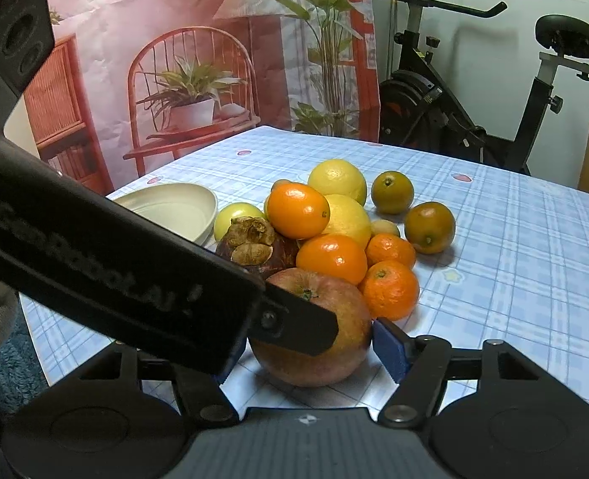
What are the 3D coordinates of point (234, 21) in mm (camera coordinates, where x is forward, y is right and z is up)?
(791, -194, 680)

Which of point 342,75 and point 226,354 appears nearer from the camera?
point 226,354

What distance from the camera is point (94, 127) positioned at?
0.751 meters

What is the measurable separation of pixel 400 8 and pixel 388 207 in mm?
1554

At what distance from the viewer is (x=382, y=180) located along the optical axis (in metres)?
0.281

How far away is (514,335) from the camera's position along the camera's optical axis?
0.158m

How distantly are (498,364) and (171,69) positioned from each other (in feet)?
3.271

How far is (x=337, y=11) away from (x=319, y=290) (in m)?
1.148

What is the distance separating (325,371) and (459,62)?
4.815 ft

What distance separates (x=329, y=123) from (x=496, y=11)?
0.830m

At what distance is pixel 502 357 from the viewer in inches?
2.89

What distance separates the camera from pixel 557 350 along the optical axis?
0.138m

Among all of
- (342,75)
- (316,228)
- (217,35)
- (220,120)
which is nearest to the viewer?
(316,228)

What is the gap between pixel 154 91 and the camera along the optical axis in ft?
2.610

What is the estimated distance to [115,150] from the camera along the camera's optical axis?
0.817 metres

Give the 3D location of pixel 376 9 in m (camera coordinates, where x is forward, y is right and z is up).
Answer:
(1.222, 0.399, 1.162)

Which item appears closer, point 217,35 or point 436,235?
point 436,235

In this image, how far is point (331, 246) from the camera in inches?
7.14

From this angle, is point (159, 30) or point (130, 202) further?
point (159, 30)

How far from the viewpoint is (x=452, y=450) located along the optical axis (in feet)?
0.132

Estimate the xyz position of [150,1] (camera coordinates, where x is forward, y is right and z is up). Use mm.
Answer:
(643, -429, 695)

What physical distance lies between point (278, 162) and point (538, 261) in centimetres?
36.8

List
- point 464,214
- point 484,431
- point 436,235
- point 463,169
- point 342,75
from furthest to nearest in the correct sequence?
point 342,75
point 463,169
point 464,214
point 436,235
point 484,431
